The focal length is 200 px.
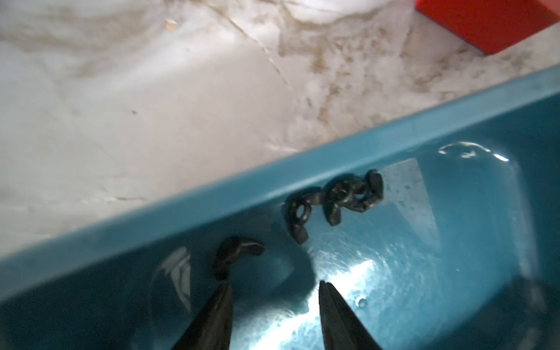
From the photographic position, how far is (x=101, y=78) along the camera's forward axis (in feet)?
0.278

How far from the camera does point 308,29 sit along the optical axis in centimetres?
9.9

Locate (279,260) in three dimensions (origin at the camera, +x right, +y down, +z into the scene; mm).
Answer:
(1, 35, 95)

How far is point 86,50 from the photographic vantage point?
8.4 cm

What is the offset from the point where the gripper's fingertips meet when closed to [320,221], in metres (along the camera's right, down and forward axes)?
(0.021, -0.032, 0.002)

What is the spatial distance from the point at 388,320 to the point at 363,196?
64mm

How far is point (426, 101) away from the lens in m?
0.110

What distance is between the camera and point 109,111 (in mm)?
86

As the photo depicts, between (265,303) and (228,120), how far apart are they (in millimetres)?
84

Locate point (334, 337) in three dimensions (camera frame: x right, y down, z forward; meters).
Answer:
(0.022, 0.054, 0.073)

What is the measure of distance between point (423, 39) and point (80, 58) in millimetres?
168

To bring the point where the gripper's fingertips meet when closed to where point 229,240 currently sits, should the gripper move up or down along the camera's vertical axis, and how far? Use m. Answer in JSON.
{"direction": "up", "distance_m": 0.025}

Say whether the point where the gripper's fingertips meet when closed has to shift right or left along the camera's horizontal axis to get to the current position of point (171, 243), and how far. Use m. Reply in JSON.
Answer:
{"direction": "left", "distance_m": 0.047}

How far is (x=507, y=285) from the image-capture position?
0.386ft

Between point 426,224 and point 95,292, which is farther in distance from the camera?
point 426,224

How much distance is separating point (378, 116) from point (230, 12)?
8.8 centimetres

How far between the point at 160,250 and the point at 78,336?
47 millimetres

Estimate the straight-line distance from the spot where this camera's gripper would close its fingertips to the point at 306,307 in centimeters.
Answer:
1.7

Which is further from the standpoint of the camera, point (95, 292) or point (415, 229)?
point (415, 229)

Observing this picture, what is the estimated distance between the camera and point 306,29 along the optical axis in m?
0.099

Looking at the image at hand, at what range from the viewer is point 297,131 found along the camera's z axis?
9.9cm

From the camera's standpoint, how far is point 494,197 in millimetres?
115

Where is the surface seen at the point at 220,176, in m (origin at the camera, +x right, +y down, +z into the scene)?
(-0.027, -0.002, 0.094)

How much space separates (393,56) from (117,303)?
6.92 inches
